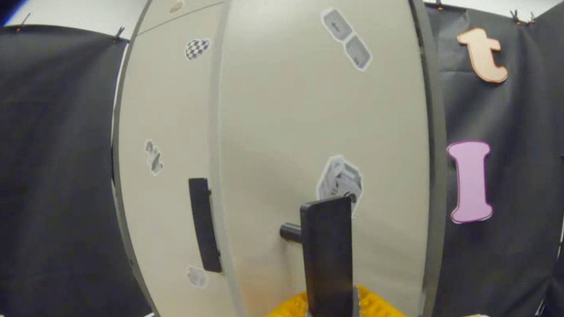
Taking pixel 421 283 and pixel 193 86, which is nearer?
pixel 421 283

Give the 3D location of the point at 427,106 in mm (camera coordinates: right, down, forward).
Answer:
(168, -76, 268)

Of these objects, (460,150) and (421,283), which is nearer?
(421,283)

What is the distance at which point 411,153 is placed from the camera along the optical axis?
263mm

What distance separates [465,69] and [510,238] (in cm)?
75.7

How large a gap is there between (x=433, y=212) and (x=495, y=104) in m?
0.79

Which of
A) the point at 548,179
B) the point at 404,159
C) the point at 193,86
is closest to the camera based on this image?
the point at 404,159

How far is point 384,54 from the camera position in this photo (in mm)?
255

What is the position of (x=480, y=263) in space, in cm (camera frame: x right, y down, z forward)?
(72.3, 43.0, 67.9)

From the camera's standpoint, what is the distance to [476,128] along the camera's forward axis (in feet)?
2.35

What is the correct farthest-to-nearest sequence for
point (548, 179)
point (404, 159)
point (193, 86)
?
point (548, 179)
point (193, 86)
point (404, 159)

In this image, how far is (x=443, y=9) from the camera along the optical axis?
783 millimetres

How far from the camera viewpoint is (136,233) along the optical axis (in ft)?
1.34

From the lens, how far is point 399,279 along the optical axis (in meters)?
0.26

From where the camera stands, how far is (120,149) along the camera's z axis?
1.349ft

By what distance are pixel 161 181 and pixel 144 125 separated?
112 millimetres

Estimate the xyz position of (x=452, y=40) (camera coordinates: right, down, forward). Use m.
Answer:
(0.620, -0.558, 0.759)

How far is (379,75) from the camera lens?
24.9 cm

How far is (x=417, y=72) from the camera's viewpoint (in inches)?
10.46

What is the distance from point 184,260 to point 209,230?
0.381 ft

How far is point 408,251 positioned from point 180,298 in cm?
40.7

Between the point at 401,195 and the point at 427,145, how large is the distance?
2.93 inches

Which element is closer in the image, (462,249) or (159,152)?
(159,152)
